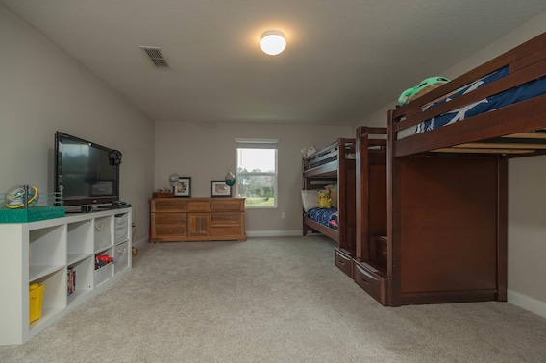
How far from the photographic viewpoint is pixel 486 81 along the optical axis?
133cm

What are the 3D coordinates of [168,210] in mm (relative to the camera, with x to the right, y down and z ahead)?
(-1749, 498, 4600)

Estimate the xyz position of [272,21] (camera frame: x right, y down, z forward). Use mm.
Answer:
(-2, -1188, 2042)

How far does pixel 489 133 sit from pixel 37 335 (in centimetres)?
273

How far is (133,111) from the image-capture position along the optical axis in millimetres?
4094

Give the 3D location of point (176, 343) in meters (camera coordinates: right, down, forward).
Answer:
(-0.56, 0.94, 1.57)

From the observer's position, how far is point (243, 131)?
523 centimetres

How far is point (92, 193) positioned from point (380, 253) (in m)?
2.79

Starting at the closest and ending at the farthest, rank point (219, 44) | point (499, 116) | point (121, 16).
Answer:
1. point (499, 116)
2. point (121, 16)
3. point (219, 44)

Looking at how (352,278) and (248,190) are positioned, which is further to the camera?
(248,190)

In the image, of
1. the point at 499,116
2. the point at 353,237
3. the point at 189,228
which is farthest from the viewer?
the point at 189,228

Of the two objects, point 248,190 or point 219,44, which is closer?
point 219,44

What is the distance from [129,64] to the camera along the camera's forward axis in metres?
2.79

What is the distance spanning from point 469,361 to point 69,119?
3.53 m

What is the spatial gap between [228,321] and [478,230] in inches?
81.1

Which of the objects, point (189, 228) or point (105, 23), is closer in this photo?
point (105, 23)

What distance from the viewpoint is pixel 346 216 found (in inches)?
126

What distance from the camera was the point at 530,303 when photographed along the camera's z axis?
6.46 ft

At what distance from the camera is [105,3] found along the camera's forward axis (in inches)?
73.2

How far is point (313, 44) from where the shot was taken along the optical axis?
7.75ft

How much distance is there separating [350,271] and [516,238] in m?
1.38

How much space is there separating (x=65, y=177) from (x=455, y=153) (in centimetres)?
306

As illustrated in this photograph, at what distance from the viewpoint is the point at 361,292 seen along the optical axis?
7.71ft
